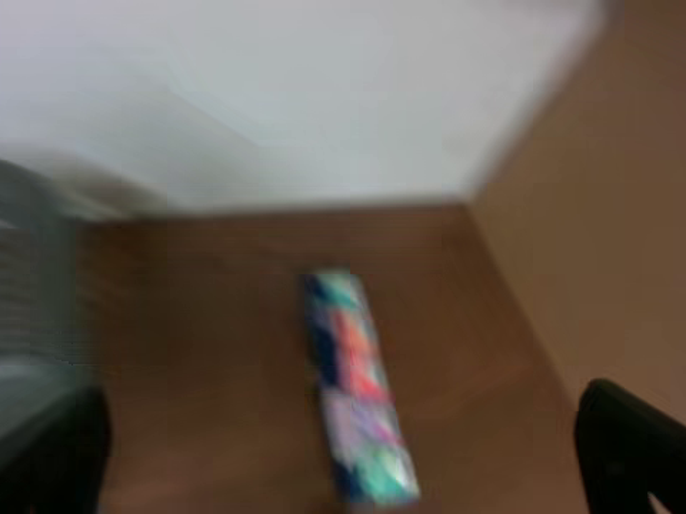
> So how far is pixel <493, 287> from pixel <515, 383> (centimeters)? Roughly is fine. Return JSON.
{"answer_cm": 16}
> Farther one, pixel <445, 104> or pixel <493, 287>? Return JSON.
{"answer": "pixel <493, 287>"}
> i need the depth for pixel <515, 383>
Use centimeters. Roughly is fine. Return JSON.
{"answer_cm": 66}
